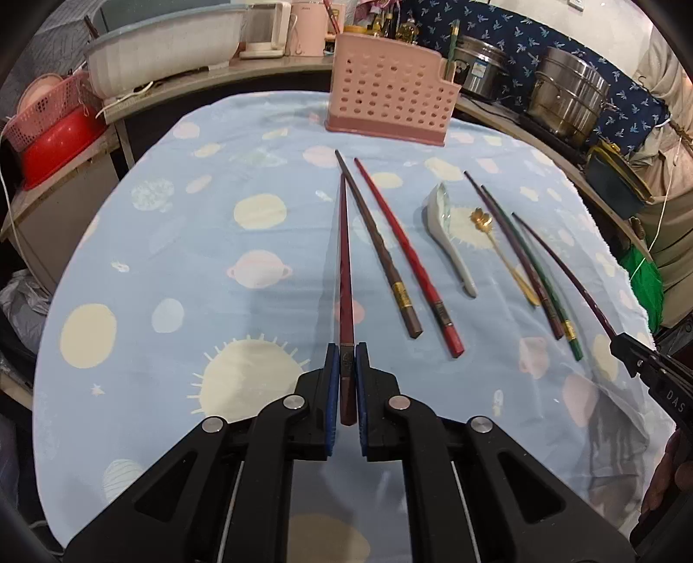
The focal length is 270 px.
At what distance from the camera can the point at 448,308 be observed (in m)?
0.181

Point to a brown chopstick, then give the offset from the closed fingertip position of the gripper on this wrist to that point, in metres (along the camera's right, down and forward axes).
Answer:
(385, 257), offset (0.029, -0.053, 0.069)

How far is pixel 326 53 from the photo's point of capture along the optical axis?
2.395ft

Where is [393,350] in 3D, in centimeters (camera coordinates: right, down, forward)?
(2.9, 4.2, 15.7)

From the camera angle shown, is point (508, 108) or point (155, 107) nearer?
point (155, 107)

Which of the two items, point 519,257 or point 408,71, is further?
point 408,71

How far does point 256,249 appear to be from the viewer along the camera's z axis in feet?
0.622

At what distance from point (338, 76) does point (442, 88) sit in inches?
5.84

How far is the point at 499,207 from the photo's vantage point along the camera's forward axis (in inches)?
10.94

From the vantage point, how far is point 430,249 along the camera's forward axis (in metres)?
0.214

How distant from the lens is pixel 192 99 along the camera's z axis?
0.394 m

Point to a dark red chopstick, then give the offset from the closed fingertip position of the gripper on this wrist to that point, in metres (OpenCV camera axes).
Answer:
[344,260], offset (-0.001, -0.050, 0.058)

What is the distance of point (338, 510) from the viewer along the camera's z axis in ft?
0.312

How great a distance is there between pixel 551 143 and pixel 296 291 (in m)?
0.954

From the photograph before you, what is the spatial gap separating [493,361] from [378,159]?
253 millimetres

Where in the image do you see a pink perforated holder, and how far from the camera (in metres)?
(389,95), 0.296 metres

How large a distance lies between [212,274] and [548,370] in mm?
263

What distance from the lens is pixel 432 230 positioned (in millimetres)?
224

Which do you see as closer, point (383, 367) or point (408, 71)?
point (383, 367)

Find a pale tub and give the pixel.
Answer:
[163,47]

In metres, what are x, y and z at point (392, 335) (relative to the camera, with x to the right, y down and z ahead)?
(0.028, 0.034, 0.163)

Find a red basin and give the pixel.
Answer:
(61, 143)

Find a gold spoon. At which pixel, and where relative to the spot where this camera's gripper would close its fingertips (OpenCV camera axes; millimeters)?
[481, 219], offset (140, -98, 115)
